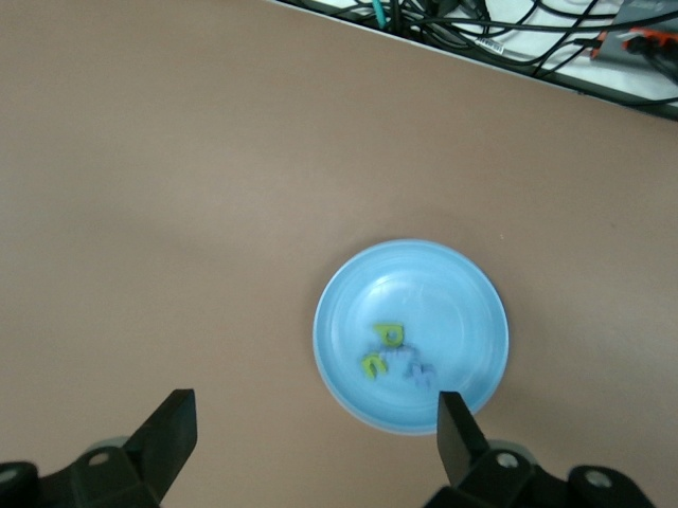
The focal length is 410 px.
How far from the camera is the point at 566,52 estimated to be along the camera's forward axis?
0.472 meters

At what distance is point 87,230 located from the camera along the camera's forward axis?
1.642ft

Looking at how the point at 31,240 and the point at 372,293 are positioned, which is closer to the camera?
the point at 372,293

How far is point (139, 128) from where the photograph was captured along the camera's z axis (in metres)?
0.492

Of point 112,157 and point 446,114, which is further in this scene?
point 112,157

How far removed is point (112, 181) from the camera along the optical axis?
49.6cm

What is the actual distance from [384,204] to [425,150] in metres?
0.073

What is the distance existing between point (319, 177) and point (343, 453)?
12.26 inches

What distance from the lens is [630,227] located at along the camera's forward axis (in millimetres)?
417

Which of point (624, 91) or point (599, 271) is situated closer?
point (599, 271)

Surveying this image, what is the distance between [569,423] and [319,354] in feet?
0.892

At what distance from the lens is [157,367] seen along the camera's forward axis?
1.603 ft

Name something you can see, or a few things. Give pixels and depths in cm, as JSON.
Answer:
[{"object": "blue plate", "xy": [456, 286], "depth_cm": 43.4}]

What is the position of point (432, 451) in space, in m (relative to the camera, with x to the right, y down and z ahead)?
(0.099, 0.211, 0.446)

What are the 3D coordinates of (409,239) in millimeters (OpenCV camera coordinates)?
(73, -20, 447)

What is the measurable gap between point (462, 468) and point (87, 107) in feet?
1.884

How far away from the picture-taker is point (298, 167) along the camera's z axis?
464mm

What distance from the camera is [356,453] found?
457mm
